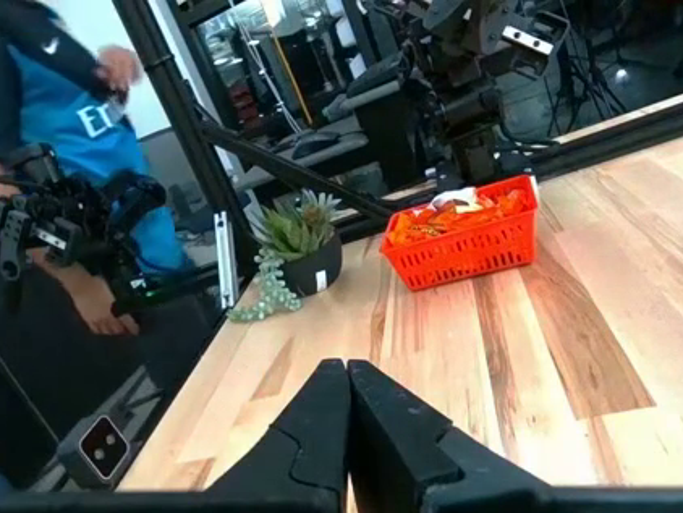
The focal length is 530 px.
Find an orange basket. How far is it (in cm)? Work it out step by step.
Pixel: (491, 248)
Edges: (383, 253), (534, 217)
Apparent span = sqrt((534 - 383)**2 + (253 - 217)**2) = 155 px
Physical span ~ 14.3 cm
Distance from the camera = focal length * physical span / apparent span = 530 * 14.3 / 155 = 48.9 cm
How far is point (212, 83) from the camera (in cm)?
369.4
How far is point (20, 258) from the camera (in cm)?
71.1
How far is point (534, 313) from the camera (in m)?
0.43
